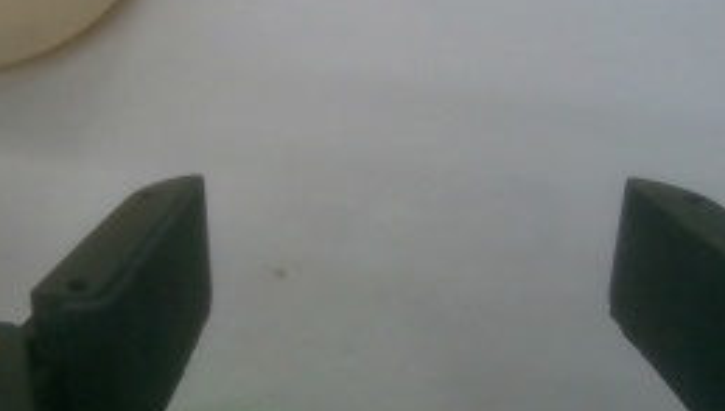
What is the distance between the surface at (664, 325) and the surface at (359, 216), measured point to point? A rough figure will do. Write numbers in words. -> nine centimetres
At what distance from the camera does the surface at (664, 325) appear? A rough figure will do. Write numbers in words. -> nine centimetres
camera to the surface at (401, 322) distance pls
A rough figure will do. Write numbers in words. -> fifteen centimetres
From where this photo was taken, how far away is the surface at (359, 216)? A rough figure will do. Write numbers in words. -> sixteen centimetres
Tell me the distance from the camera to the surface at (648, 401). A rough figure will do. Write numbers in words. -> fourteen centimetres
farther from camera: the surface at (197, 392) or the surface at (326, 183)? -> the surface at (326, 183)
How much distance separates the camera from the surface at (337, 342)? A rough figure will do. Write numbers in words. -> fifteen centimetres
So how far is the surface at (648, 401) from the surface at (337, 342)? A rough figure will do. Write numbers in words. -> seven centimetres
